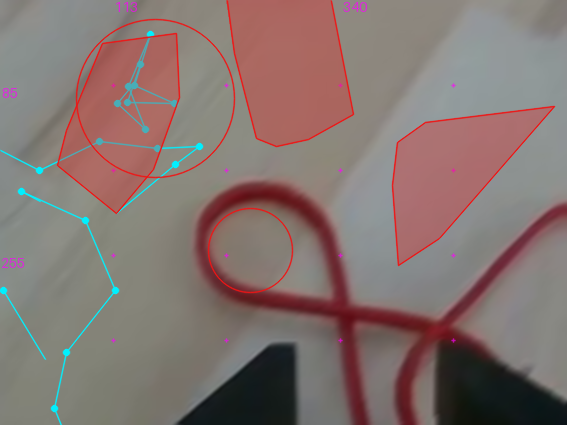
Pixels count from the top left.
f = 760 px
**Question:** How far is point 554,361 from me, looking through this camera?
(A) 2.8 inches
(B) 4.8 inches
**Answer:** B

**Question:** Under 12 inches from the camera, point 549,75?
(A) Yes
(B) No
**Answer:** A

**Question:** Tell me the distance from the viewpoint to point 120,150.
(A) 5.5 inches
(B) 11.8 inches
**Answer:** A

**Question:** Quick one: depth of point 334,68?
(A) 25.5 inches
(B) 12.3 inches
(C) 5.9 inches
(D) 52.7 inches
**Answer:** C

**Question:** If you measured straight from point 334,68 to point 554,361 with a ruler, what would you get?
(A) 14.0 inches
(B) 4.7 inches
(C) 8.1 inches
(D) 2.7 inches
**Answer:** D

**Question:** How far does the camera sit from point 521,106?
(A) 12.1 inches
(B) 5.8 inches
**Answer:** B

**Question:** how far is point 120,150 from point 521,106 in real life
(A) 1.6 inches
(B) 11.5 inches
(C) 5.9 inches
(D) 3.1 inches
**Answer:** D

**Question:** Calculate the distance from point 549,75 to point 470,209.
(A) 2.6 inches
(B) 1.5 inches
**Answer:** B

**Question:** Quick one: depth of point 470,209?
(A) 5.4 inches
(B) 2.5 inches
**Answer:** A

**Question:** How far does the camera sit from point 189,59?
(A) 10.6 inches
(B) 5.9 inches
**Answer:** B

